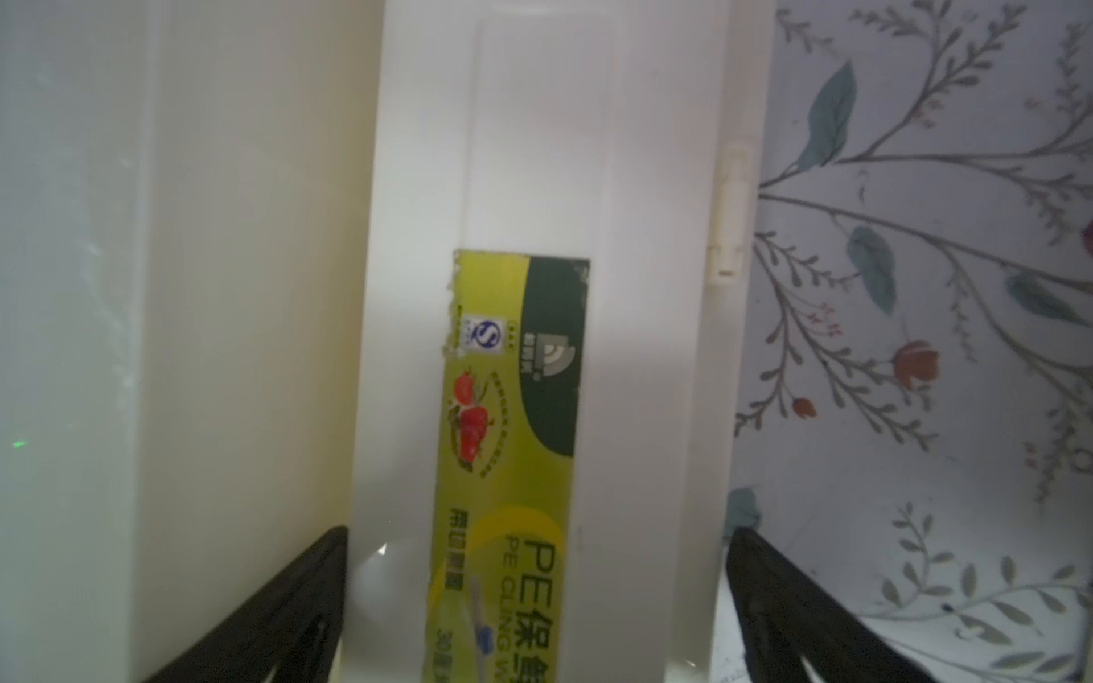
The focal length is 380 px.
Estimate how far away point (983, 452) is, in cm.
10.2
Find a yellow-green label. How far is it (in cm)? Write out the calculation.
Pixel: (518, 304)
Opposite edges: (438, 465), (571, 476)
Apparent span = sqrt((571 - 438)^2 + (476 - 465)^2) = 133 px
True span: about 3.0 cm
Depth = focal length * true span / apparent span = 380 * 3.0 / 133 = 8.6 cm
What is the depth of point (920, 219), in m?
0.103
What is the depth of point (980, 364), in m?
0.102
